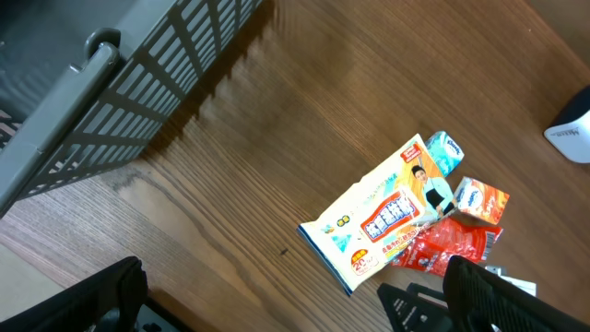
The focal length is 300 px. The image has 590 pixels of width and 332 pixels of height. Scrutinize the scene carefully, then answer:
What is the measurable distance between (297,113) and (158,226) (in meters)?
0.258

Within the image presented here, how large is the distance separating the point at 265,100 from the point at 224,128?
7.3cm

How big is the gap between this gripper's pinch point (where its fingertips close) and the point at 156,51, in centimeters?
19.5

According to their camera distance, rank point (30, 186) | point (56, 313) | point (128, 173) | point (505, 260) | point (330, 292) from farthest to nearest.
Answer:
point (505, 260) > point (330, 292) > point (128, 173) > point (30, 186) > point (56, 313)

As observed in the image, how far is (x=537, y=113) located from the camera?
1.633 ft

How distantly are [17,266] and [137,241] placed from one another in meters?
0.158

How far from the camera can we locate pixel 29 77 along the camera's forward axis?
38.3cm

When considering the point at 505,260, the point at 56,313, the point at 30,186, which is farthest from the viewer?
the point at 505,260

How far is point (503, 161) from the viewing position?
1.605 feet

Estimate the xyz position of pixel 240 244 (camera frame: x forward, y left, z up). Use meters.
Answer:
(0.437, 0.081, -0.114)

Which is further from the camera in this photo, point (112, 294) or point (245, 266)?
point (245, 266)

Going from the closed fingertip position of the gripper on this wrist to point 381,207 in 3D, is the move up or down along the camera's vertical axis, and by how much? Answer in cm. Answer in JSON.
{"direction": "down", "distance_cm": 2.5}

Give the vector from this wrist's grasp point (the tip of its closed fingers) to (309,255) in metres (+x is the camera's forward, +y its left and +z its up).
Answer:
(0.353, -0.021, -0.100)

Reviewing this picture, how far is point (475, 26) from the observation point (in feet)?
1.589

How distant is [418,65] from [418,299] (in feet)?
1.129

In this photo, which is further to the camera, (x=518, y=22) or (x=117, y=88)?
(x=518, y=22)

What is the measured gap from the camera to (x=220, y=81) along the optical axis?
433mm

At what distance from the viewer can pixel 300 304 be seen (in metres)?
0.448

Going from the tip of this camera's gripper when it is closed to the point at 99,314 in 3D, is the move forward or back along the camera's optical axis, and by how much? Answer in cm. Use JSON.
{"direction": "back", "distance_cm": 2.0}

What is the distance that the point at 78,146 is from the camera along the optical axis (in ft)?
0.701

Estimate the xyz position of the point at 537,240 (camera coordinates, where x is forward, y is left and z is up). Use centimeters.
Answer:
(49.6, -40.6, -12.3)

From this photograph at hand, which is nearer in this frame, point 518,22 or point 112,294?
point 112,294

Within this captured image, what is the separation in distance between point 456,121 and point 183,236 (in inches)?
17.98

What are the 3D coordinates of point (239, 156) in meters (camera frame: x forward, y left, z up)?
(0.436, 0.082, 0.015)

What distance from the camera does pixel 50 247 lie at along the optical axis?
0.407m

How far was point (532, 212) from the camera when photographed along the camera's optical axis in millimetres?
495

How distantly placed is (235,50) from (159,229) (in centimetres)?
28.0
